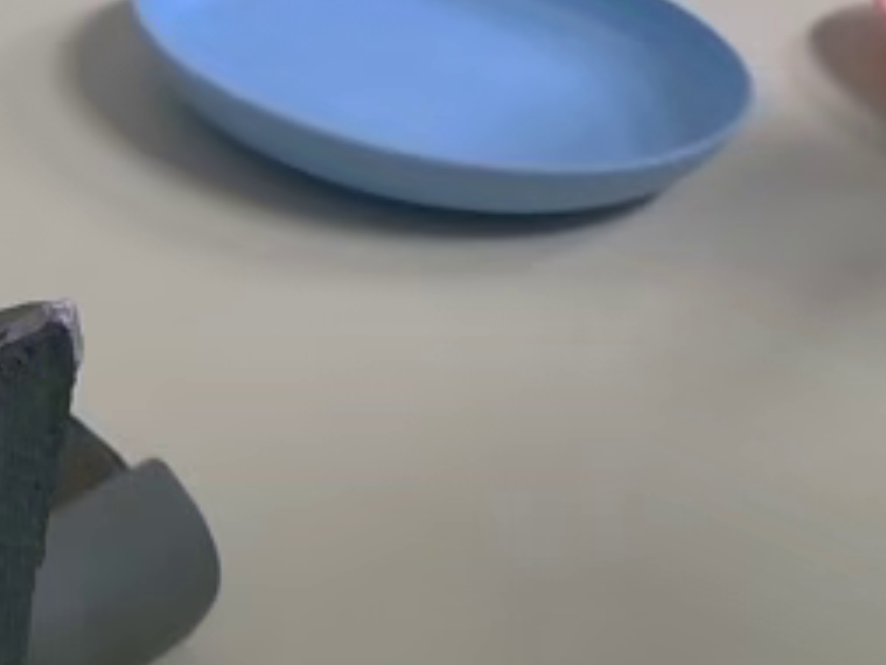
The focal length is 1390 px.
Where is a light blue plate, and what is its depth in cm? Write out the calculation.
Pixel: (439, 68)
Opposite edges: (135, 6), (733, 125)
Apparent span = √((733 − 135)² + (125 − 6)²) = 610 px
True span ≈ 17.8 cm
Depth = focal length × true span / apparent span = 1390 × 17.8 / 610 = 40.6 cm
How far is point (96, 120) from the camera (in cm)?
37.6
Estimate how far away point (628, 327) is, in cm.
32.1
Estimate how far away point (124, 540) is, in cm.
20.7
